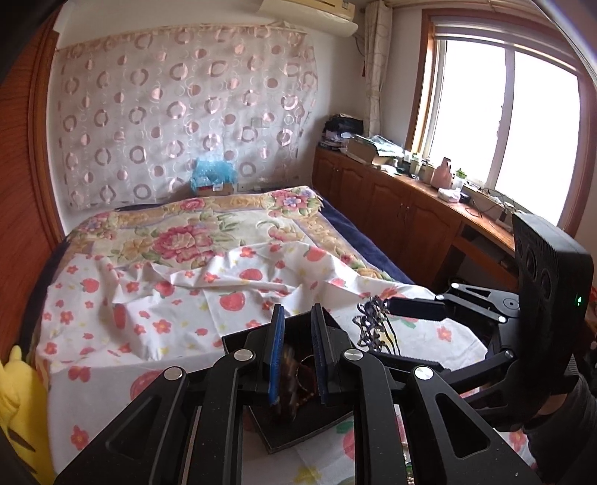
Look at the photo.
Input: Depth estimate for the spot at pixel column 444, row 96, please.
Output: 129.4 centimeters
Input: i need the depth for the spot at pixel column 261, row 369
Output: 7.6 centimeters
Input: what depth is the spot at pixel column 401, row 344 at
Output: 30.0 centimeters
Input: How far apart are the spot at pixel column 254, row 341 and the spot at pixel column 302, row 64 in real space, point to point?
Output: 219.5 centimeters
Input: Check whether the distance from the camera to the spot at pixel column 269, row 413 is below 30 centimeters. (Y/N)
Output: Y
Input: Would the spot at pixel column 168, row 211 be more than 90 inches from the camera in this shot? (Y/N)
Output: N
